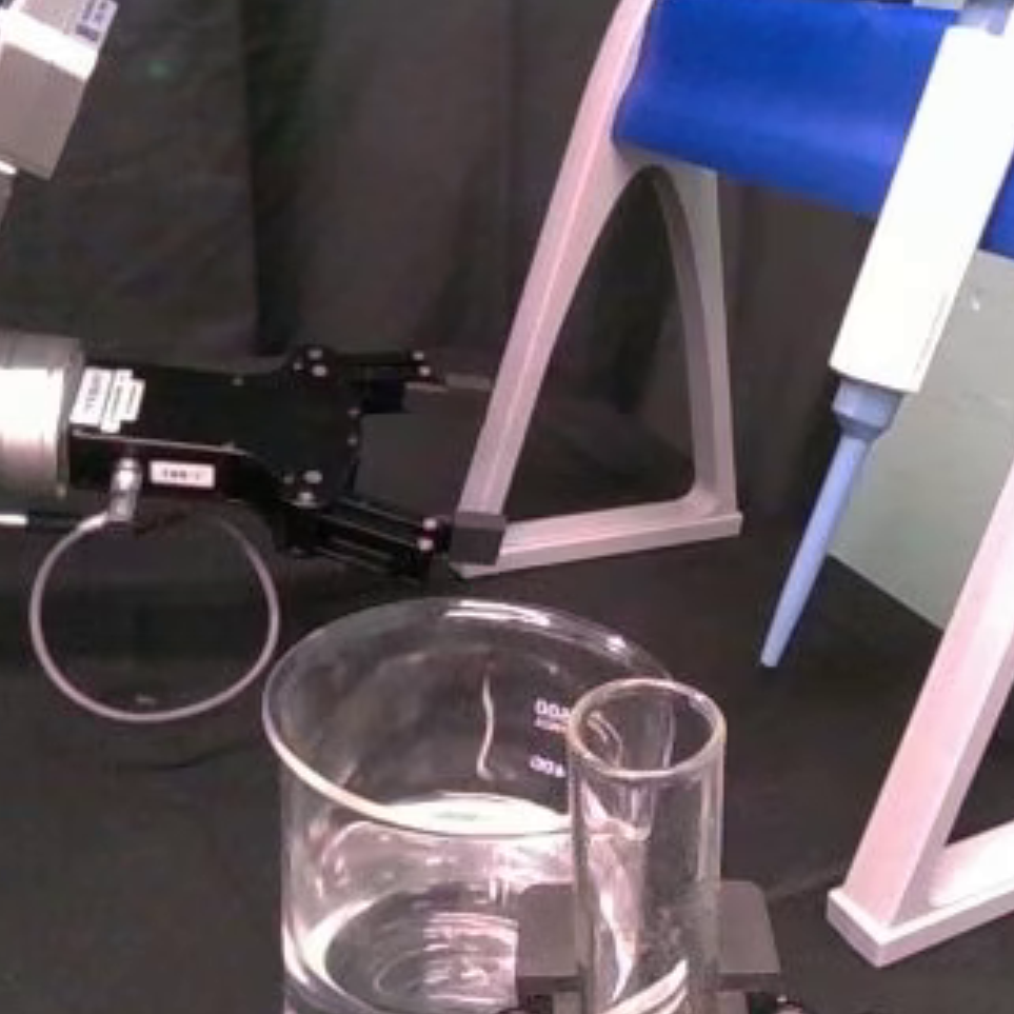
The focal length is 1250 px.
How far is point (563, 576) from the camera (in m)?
0.62
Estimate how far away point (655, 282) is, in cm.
101.0
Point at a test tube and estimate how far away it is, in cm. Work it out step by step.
Location: (645, 753)
Edges: (579, 927), (715, 927)
Size in the image = 715 - 579 = 136 px
Actual size ~ 1.5 cm
Depth = focal length * actual size / size in the image = 1250 * 1.5 / 136 = 13.8 cm
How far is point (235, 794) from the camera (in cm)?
43.7
